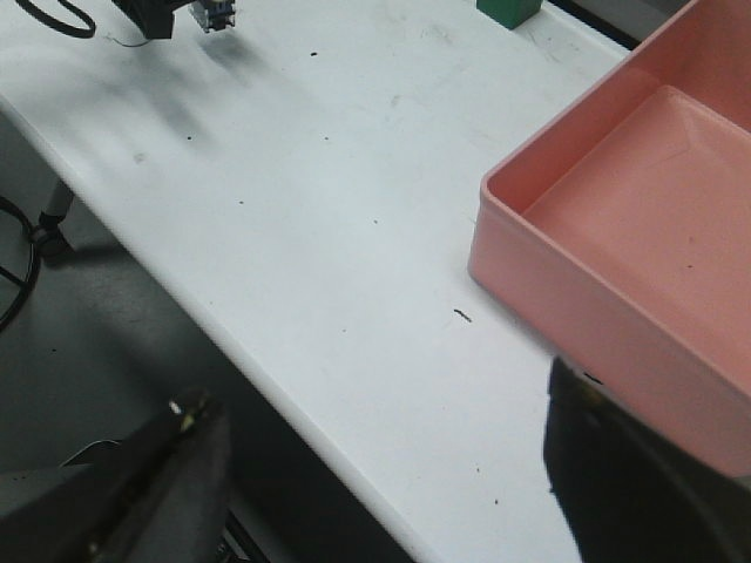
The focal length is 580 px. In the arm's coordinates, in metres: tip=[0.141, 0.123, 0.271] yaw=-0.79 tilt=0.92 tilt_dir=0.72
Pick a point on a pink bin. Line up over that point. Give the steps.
Pink bin: at (614, 231)
Spot straight below the gripper: (352, 561)
Gap right in the image ≈ 0.204 m
Gap up in the image ≈ 0.230 m
Image right, in the arm's axes = (cos(yaw), sin(yaw)) = (cos(-0.79), sin(-0.79)) = (0.704, -0.710)
Image up, in the arm's axes = (-sin(yaw), cos(yaw)) = (0.710, 0.704)
Move = gap right * image right + gap up * image up = 0.204 * (0.704, -0.710) + 0.230 * (0.710, 0.704) = (0.307, 0.017) m
Target = tip + move = (0.141, 0.123) + (0.307, 0.017) = (0.448, 0.140) m
Distance to move = sqrt(0.307^2 + 0.017^2) = 0.307 m
Lined up before the move (within 0.02 m)? 0.307 >= 0.02, so no
